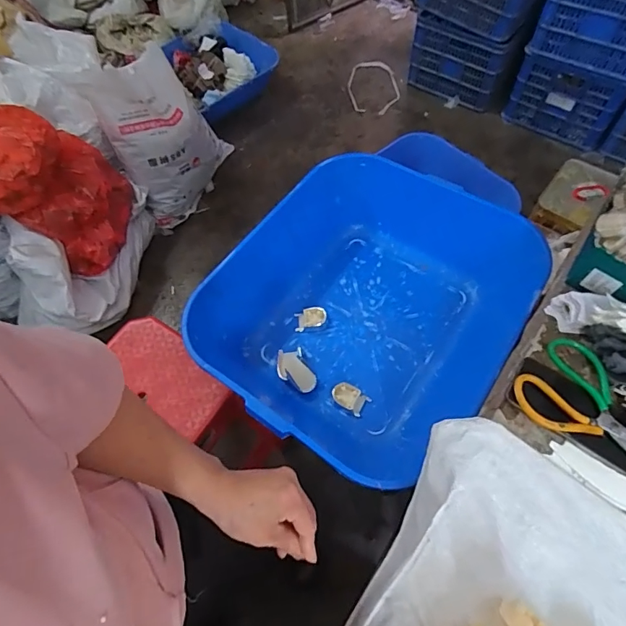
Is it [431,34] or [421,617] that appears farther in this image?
[431,34]

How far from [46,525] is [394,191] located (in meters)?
0.92

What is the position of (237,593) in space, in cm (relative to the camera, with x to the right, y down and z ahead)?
(-18.7, 68.0, 113.3)

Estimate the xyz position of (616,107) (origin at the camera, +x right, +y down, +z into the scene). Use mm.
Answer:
(1161, -796, 1668)

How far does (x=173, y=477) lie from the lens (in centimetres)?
39.9

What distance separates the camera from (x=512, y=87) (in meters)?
1.85

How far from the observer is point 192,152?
1.48 meters

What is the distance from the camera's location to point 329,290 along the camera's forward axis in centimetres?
99.4

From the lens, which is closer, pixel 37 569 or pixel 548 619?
pixel 37 569

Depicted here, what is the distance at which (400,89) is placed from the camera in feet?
7.10

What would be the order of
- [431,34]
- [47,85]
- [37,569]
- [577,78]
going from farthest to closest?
[431,34]
[577,78]
[47,85]
[37,569]

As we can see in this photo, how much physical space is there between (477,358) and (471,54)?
1606mm

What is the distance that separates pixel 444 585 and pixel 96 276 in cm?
130.6

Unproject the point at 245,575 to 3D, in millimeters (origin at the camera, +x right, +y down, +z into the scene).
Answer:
(-169, 642, 1139)

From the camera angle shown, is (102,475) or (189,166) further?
(189,166)

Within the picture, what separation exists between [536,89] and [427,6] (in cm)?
58.0

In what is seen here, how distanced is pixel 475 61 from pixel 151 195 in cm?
149.8

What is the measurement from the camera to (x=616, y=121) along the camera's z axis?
1693 mm

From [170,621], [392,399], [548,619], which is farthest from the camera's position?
[392,399]

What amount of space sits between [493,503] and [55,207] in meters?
1.27

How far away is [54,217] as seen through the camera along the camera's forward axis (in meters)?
1.25

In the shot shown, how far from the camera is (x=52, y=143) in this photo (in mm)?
1197

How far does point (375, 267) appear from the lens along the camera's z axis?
3.351ft
